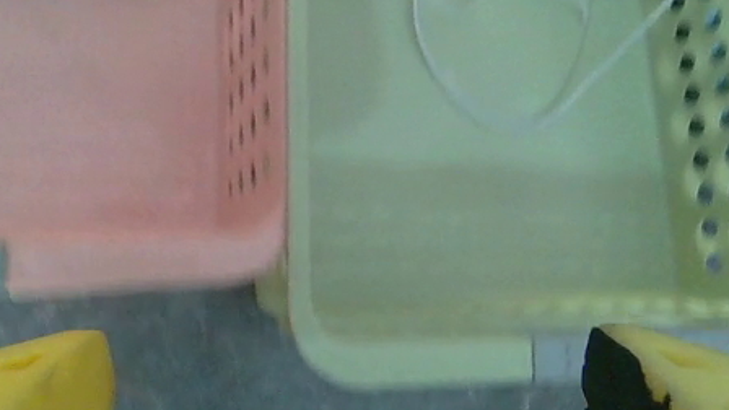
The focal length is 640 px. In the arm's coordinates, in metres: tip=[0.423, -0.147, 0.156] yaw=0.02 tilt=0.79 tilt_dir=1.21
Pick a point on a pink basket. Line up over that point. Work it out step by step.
Pink basket: at (147, 261)
Where the gripper would land: (203, 326)
Gap right in the image ≈ -0.026 m
Gap up in the image ≈ 0.018 m
Image right, in the arm's axes = (cos(yaw), sin(yaw)) = (cos(0.02), sin(0.02)) = (1.000, 0.020)
Image up, in the arm's axes = (-sin(yaw), cos(yaw)) = (-0.020, 1.000)
Move = gap right × image right + gap up × image up = -0.026 × (1.000, 0.020) + 0.018 × (-0.020, 1.000) = (-0.026, 0.017) m
New position = tip + move = (0.423, -0.147) + (-0.026, 0.017) = (0.397, -0.130) m
Distance to move = √((-0.026)² + 0.017²) = 0.031 m
Lined up to begin with (within 0.02 m)? 0.031 ≥ 0.02, so no
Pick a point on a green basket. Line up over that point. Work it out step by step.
Green basket: at (472, 277)
Where the gripper would land: (203, 326)
Gap right in the image ≈ 0.103 m
Gap up in the image ≈ 0.017 m
Image right, in the arm's axes = (cos(yaw), sin(yaw)) = (cos(0.02), sin(0.02)) = (1.000, 0.020)
Image up, in the arm's axes = (-sin(yaw), cos(yaw)) = (-0.020, 1.000)
Move = gap right × image right + gap up × image up = 0.103 × (1.000, 0.020) + 0.017 × (-0.020, 1.000) = (0.103, 0.019) m
New position = tip + move = (0.423, -0.147) + (0.103, 0.019) = (0.526, -0.128) m
Distance to move = √(0.103² + 0.019²) = 0.105 m
Lined up to begin with (within 0.02 m)? 0.105 ≥ 0.02, so no
